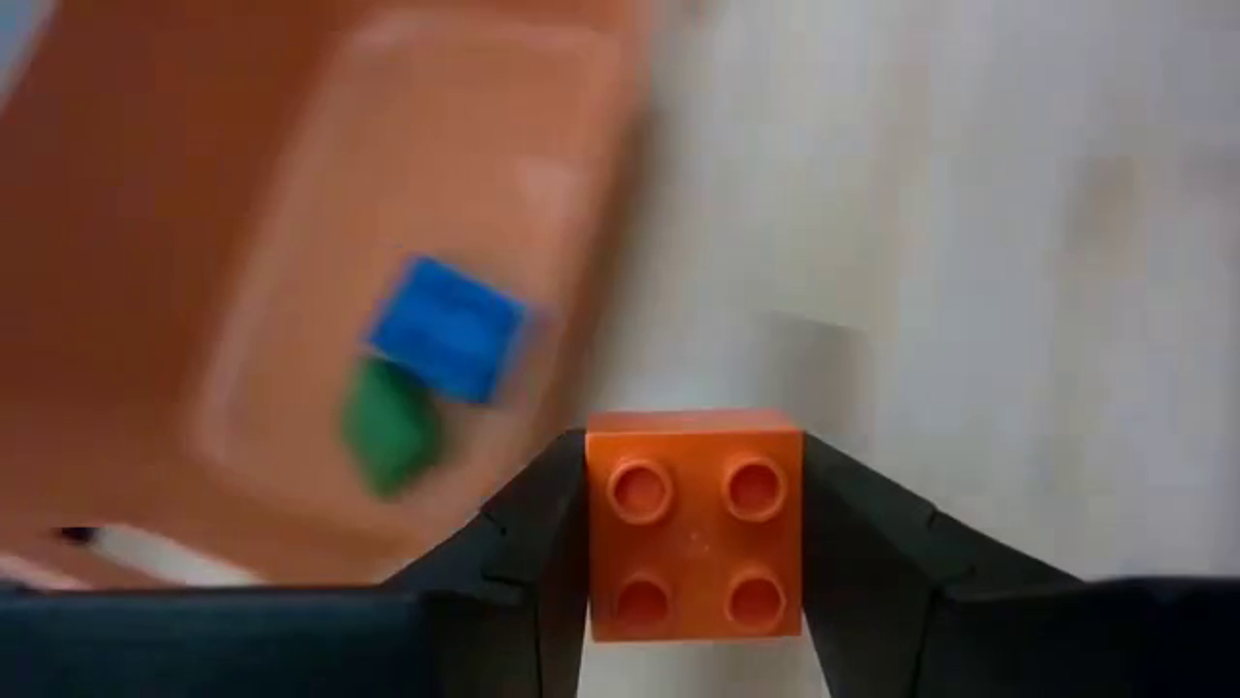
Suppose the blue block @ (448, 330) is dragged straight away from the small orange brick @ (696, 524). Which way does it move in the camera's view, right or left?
left
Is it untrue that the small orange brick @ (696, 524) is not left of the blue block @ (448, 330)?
no
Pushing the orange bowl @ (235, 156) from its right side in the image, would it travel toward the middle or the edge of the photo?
the edge
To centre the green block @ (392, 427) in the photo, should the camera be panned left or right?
left
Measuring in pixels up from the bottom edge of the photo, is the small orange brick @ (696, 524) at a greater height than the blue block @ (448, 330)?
no
